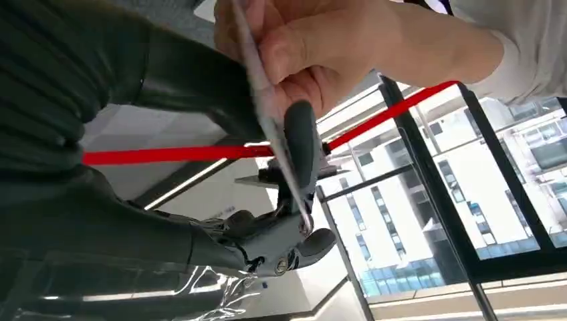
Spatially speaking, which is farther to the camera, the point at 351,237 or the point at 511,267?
the point at 351,237

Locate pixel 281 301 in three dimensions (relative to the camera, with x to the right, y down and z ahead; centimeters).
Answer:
(-3.0, 151.5, 314.9)

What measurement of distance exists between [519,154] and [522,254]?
37.00 inches

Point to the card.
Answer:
[267,114]

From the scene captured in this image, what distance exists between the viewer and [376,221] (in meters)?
3.718

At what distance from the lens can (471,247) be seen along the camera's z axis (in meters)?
2.815

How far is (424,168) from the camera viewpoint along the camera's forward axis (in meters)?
3.041

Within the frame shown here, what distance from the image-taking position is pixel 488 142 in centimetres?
271.5

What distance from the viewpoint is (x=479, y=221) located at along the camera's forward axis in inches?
116.01

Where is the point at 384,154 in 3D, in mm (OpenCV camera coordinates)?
(1243, -98, 3584)

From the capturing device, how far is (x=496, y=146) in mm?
2676

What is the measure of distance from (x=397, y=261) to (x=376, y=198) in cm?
83.1

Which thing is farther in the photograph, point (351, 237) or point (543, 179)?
point (351, 237)

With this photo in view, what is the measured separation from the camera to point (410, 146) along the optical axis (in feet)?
10.267

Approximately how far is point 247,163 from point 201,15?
1.983m

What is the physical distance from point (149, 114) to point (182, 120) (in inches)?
13.50

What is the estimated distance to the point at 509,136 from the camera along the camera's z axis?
109.93 inches
